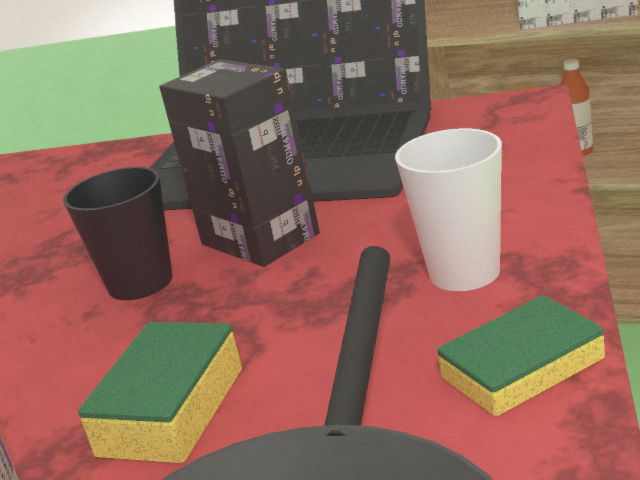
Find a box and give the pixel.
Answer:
(242, 159)

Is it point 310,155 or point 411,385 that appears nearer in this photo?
point 411,385

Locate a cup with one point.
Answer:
(455,204)

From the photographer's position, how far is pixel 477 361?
66.3cm

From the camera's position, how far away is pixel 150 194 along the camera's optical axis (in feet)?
2.77

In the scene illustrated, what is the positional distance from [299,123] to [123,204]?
0.37 metres

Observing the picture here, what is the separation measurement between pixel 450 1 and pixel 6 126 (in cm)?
256.0

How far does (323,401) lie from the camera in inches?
27.51

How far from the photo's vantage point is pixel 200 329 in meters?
0.73

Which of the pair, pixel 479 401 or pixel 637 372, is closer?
pixel 479 401

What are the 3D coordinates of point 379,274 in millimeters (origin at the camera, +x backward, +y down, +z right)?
(-704, 24, 41)

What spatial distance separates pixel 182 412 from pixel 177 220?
0.38 m

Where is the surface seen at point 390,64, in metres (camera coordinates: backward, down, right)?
(-1.133, -0.197, 0.079)

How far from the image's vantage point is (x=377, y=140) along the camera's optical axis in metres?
1.07

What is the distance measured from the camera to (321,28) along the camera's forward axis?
3.779 feet

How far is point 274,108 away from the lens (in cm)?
85.6

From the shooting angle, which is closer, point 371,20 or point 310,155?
point 310,155

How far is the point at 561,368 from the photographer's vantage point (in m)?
0.66

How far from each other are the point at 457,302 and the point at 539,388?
0.446ft
